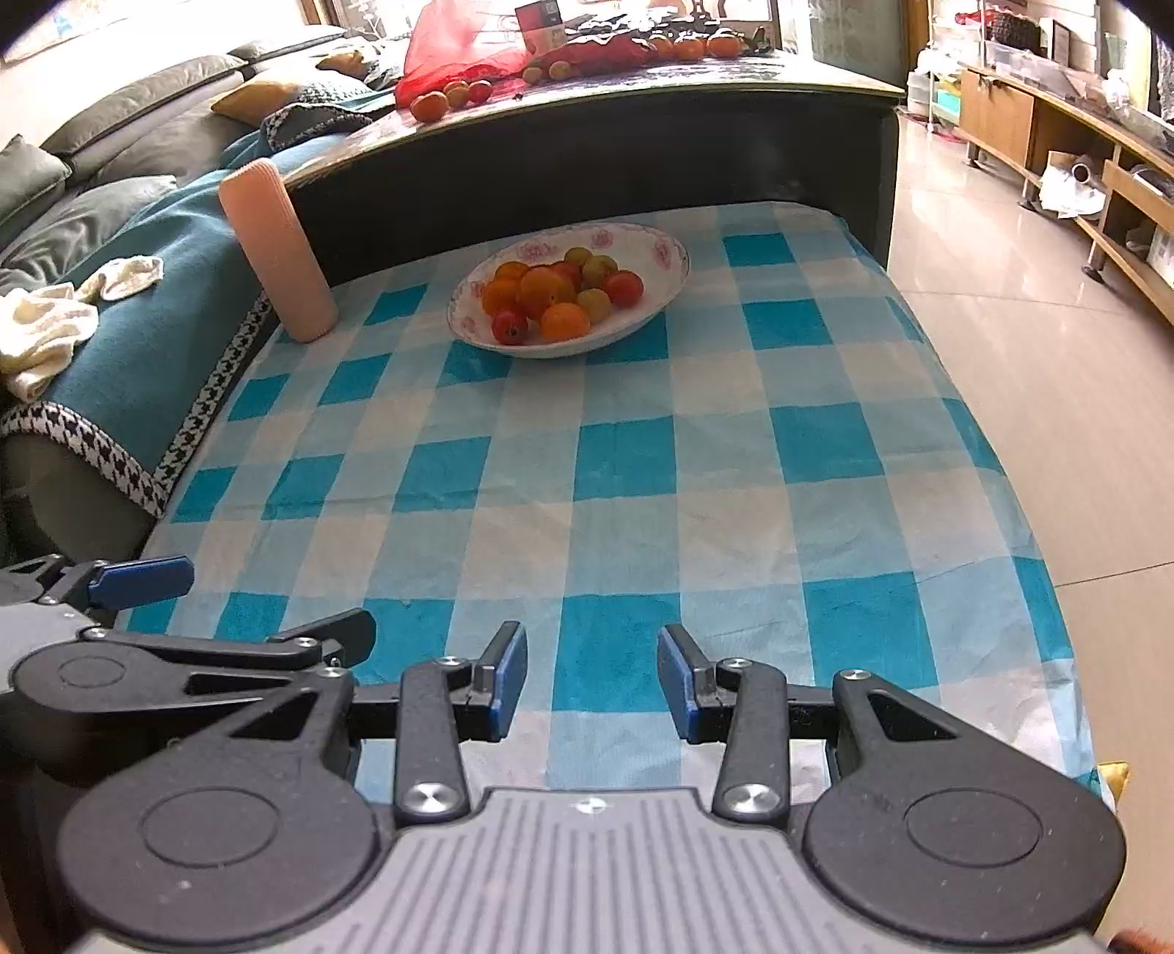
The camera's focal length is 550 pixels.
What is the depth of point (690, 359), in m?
0.345
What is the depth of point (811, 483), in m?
0.268
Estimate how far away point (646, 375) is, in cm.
34.4
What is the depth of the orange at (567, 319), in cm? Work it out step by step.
Actual size ≈ 3.2 cm
Edges: (540, 327), (587, 315)
Size in the image = √((587 - 540)² + (327 - 315)²) = 49 px
Distance from the camera = focal length · actual size / size in the image = 550 · 3.2 / 49 = 35.9 cm
